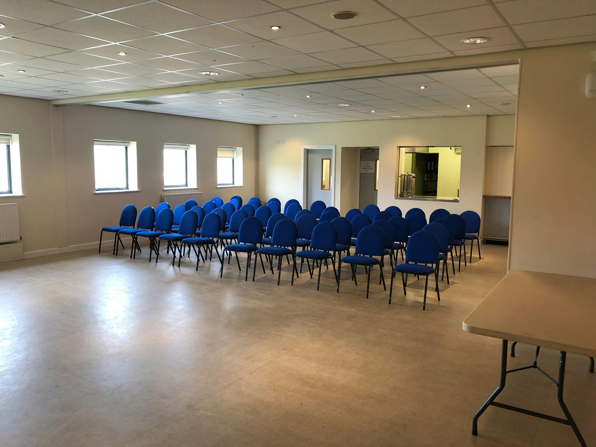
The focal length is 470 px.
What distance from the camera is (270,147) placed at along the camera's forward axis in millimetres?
14805

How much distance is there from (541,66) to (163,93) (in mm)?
5954

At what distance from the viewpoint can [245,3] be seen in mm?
3830

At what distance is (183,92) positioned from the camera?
7.94 m

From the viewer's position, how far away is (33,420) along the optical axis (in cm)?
336

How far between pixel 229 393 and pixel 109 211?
26.5 feet

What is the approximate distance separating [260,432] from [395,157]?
10.2 m

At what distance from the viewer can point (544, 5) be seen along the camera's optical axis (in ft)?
12.2

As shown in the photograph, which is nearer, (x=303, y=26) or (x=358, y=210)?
(x=303, y=26)

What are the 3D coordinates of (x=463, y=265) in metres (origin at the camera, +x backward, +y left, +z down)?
(-9.09, -3.21, 0.81)

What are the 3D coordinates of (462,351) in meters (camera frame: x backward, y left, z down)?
(-4.77, -1.68, 1.30)

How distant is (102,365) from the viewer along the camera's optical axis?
430cm

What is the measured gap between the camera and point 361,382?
4.04 m

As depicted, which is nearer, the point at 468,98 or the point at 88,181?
the point at 468,98

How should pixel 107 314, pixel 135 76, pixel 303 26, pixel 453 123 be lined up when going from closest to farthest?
1. pixel 303 26
2. pixel 107 314
3. pixel 135 76
4. pixel 453 123

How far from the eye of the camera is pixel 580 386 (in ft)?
13.2

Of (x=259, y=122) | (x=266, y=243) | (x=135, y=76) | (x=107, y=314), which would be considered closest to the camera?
(x=107, y=314)

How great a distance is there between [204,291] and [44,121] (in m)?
5.47

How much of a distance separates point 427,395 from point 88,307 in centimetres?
439

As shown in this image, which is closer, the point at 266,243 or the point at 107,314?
the point at 107,314

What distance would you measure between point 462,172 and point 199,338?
29.2 feet

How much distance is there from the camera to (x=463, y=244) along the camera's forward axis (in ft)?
28.8

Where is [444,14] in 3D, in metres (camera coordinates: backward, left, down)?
(-4.02, -1.25, -1.80)
